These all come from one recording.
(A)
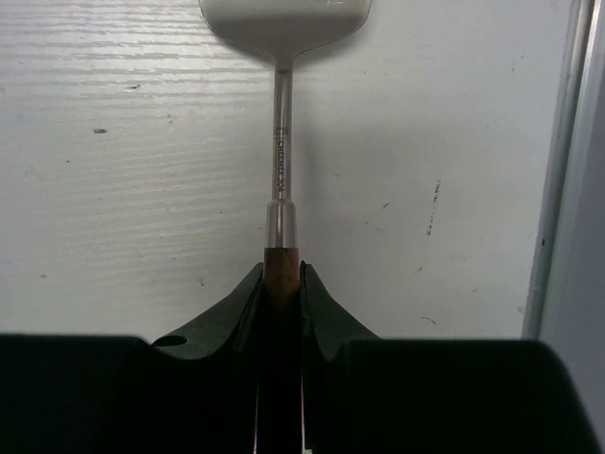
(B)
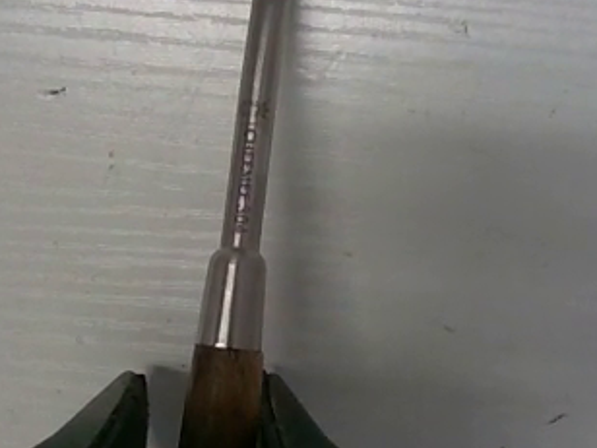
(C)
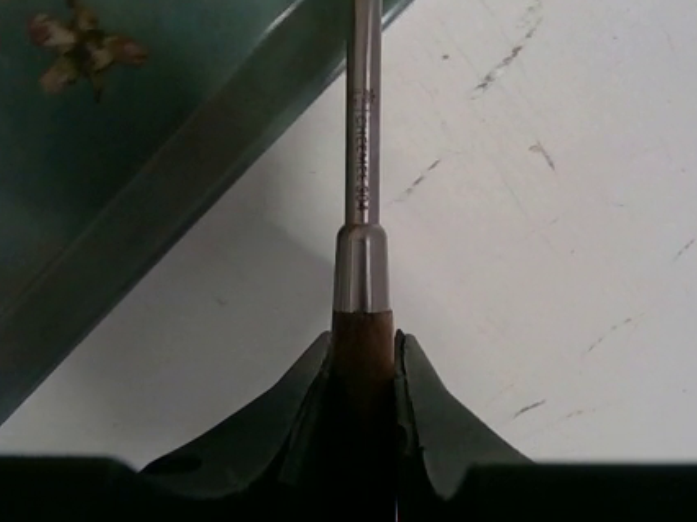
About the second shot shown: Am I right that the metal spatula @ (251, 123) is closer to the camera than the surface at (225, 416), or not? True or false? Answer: False.
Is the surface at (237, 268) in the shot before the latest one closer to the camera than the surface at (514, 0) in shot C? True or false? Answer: True.
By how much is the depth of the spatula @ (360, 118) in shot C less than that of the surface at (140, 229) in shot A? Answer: 0.04 m.
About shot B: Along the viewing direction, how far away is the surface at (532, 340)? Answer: 0.14 m.
